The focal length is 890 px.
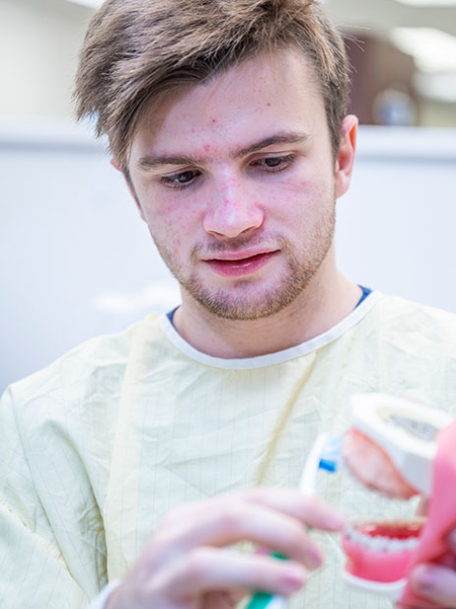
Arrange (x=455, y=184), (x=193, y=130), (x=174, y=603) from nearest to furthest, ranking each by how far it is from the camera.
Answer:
(x=174, y=603) < (x=193, y=130) < (x=455, y=184)

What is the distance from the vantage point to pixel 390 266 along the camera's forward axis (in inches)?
65.0

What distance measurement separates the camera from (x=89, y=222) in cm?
181

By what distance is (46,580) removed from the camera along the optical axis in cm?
100

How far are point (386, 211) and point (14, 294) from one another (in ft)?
2.60

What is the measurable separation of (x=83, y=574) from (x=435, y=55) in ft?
16.3

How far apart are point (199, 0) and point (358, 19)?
4206 millimetres

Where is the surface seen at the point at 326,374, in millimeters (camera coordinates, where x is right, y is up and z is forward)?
(121, -86, 1092)

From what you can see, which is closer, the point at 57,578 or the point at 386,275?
the point at 57,578

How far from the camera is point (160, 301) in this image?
5.48ft

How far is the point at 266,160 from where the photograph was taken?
1.02 m

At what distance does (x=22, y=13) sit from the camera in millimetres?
4660

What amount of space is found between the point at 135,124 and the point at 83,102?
0.15 meters

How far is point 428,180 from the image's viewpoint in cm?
162

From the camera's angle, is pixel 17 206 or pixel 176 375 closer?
pixel 176 375

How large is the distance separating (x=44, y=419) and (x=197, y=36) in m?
0.50

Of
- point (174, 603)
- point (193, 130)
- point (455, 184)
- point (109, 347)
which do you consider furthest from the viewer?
point (455, 184)

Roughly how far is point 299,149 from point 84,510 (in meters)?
0.50

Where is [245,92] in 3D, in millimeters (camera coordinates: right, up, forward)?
(20, 239, 1006)

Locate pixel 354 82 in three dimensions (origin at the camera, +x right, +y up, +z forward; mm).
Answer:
(397, 696, 2784)

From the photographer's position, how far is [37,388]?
3.83 ft

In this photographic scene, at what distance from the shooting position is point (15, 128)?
1.82 meters

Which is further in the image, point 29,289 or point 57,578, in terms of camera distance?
point 29,289
